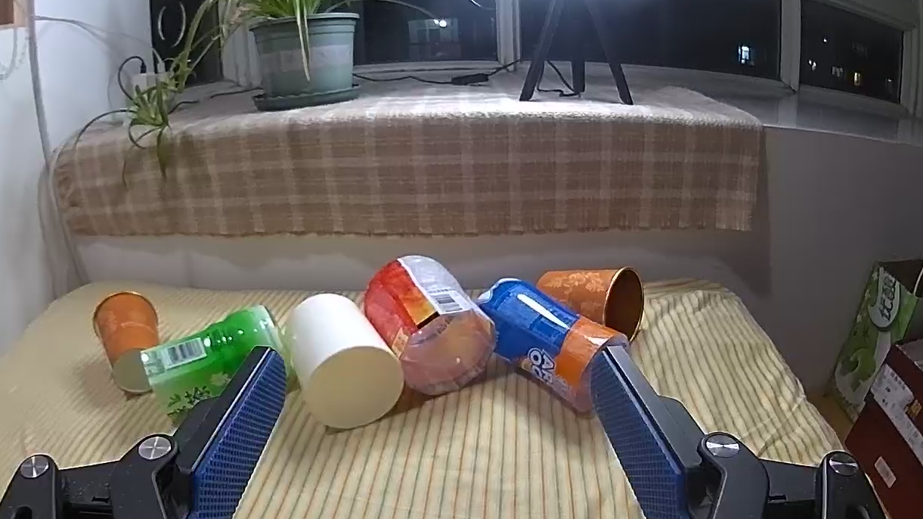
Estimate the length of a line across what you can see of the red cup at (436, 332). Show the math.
Real size ≈ 11.9 cm
Opposite edges: (394, 260), (467, 384)
Apparent size = √((467 - 394)² + (384 - 260)²) = 144 px
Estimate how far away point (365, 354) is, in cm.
30.6
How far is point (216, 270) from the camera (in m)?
0.55
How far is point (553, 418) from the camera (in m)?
0.32
